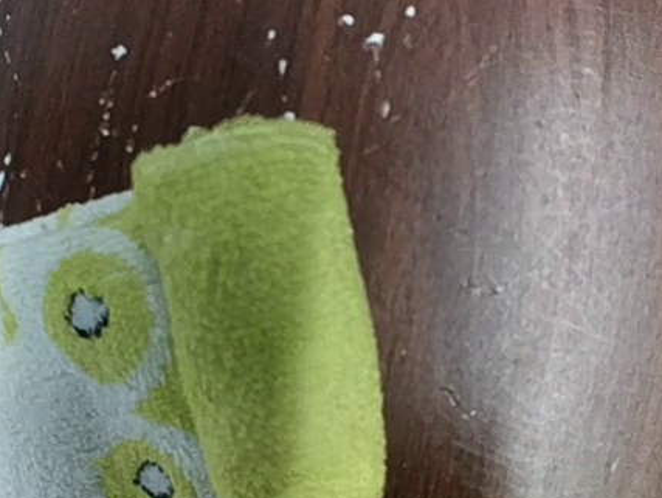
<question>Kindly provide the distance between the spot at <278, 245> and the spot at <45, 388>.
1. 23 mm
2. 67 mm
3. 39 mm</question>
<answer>2</answer>
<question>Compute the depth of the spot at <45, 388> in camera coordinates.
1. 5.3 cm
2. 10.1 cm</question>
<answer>2</answer>
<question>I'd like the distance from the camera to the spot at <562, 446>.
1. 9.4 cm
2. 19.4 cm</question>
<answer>1</answer>
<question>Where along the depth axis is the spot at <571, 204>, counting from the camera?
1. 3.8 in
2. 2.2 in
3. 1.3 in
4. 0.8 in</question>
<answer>1</answer>
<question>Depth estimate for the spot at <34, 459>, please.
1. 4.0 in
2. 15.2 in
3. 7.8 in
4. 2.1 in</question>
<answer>1</answer>
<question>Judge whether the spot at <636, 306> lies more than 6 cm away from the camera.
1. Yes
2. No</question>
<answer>1</answer>
